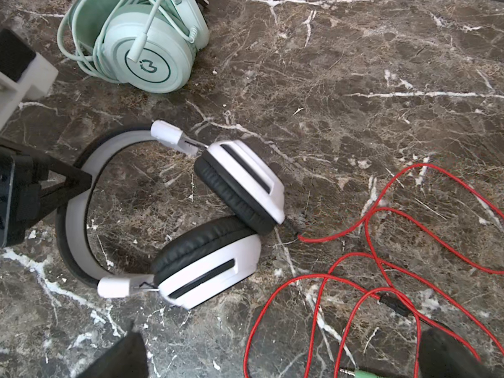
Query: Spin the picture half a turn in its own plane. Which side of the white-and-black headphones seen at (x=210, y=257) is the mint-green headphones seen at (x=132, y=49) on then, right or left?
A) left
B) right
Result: B
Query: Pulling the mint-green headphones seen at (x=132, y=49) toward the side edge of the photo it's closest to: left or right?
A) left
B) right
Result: A
